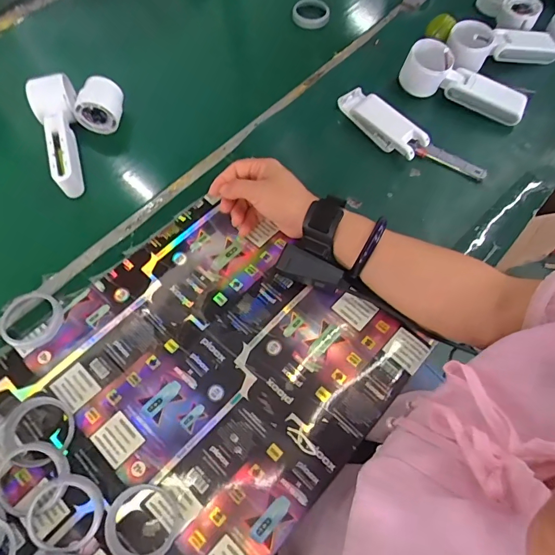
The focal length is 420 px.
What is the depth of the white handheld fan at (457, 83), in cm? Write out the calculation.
Edge pixels: (404, 61), (527, 101)
Physical size ≈ 17.5 cm
Size in the image = sqrt((527 - 404)^2 + (101 - 61)^2) = 129 px
Distance = focal length * physical size / size in the image = 420 * 17.5 / 129 = 57.0 cm
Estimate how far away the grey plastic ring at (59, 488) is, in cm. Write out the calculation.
Edge pixels: (25, 515), (103, 515)
Physical size ≈ 6.5 cm
Size in the image = 103 - 25 = 78 px
Distance = focal length * physical size / size in the image = 420 * 6.5 / 78 = 35.0 cm
